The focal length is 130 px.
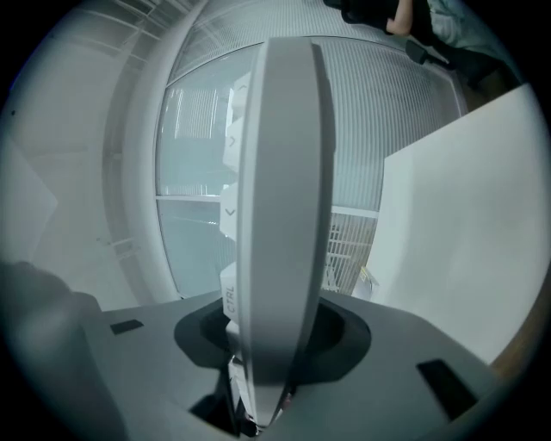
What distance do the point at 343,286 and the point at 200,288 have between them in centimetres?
102.0

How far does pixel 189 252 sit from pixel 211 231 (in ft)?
0.943

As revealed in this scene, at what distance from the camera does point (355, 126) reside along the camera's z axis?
0.457m

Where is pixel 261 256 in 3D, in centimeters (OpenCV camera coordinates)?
(-0.5, 1.3, 4.6)

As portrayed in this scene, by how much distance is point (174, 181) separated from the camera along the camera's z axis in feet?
2.244

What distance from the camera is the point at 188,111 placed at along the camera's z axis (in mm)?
562

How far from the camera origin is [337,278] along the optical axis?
24.66 inches

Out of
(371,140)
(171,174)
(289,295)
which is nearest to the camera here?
(289,295)

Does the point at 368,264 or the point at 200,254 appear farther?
the point at 200,254

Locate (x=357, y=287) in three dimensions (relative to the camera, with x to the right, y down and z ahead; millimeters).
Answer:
(404, 336, 538)

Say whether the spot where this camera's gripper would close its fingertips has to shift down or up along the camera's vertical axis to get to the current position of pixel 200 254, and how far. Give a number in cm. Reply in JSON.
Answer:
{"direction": "down", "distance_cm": 18.2}

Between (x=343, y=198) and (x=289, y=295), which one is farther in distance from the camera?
(x=343, y=198)

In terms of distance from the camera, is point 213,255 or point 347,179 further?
point 213,255

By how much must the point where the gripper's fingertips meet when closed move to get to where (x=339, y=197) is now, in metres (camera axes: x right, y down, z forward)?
(0.292, -0.150, 0.438)

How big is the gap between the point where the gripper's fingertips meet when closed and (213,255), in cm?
78.1

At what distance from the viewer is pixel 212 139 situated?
0.585 meters

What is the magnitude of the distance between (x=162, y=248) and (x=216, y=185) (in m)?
0.775

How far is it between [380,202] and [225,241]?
0.830 metres

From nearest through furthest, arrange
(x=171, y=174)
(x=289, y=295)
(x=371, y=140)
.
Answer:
(x=289, y=295) < (x=371, y=140) < (x=171, y=174)

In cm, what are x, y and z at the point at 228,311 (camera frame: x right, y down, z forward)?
(-2.7, 5.2, 6.2)

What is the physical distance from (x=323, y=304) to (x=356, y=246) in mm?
631

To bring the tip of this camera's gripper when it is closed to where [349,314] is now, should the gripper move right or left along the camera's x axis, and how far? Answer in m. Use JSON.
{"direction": "right", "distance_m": 0.045}

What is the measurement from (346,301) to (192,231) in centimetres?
89.2

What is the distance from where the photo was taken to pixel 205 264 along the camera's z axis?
79.5 cm

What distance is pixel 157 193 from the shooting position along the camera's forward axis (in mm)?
736

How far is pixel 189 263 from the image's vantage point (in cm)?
82.3

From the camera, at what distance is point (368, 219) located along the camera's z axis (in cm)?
53.3
